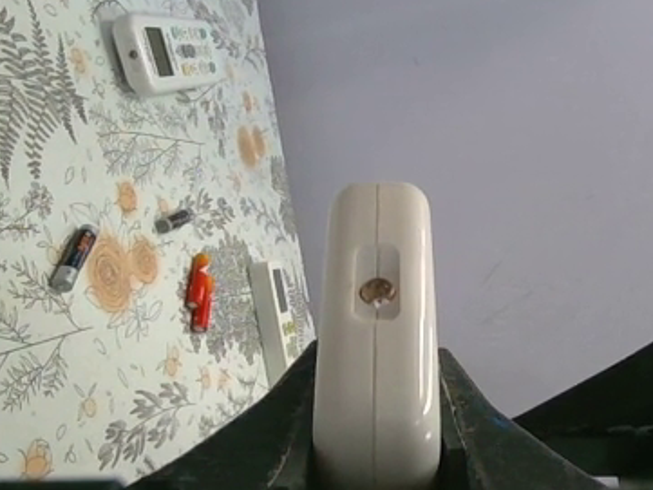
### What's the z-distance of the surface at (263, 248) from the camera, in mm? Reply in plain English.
The surface at (263, 248) appears at a camera distance of 652 millimeters.

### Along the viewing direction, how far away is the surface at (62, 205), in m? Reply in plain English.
In camera coordinates, the surface at (62, 205) has a depth of 0.372 meters.

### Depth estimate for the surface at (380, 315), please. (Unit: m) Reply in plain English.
In this image, the depth of the surface at (380, 315) is roughly 0.097 meters.

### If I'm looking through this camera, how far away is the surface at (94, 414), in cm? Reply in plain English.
Along the camera's viewing axis, the surface at (94, 414) is 36.3 centimeters out.

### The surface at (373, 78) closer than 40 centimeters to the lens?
No.

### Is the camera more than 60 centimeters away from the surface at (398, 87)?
Yes.

